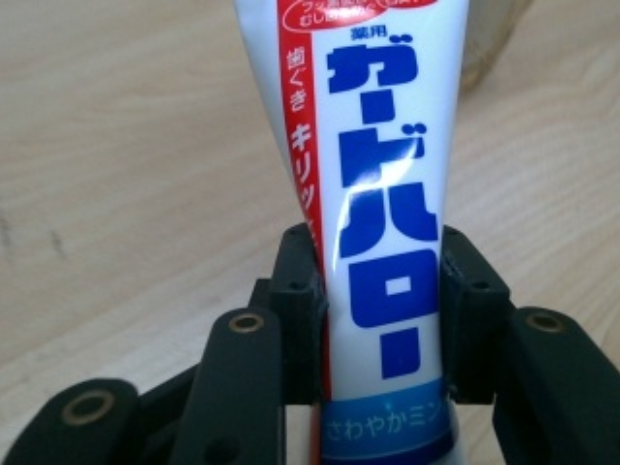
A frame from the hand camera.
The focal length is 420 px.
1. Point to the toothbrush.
No toothbrush in view, so I can't say.
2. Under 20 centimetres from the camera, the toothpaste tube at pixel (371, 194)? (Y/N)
Y
